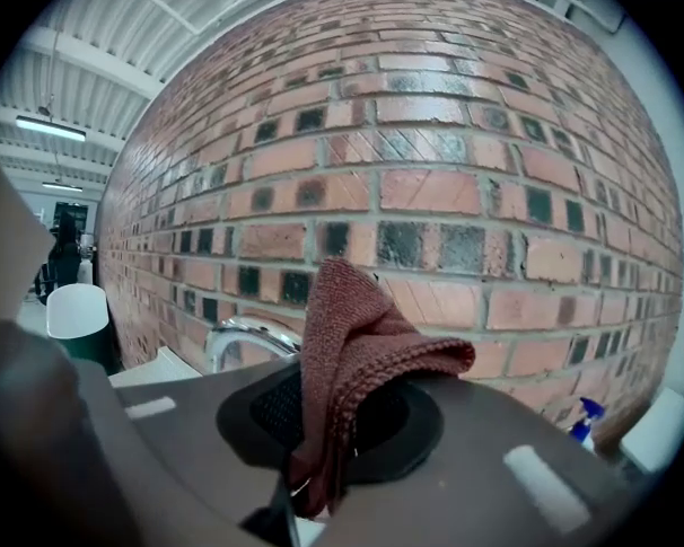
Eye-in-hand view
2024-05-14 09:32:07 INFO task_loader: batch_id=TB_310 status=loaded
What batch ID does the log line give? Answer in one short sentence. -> The batch ID is TB_310.
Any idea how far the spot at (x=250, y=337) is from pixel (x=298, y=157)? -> Around 8.7 inches.
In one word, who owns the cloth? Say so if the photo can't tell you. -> Unknown
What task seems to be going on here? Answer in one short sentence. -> A gripper seems to be picking up or moving a reddish-brown cloth.
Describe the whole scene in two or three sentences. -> A wide-angle view shows a reddish-brown cloth at a dark gripper in front of a brick wall with scattered dark patches. A curved shiny metal object is behind the gripper, and something with a blue top is off to the right. On the left, the room stretches back under a pale ribbed ceiling with lit tube lights.
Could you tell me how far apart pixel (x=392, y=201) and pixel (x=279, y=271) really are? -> About 6.3 inches, straight-line.
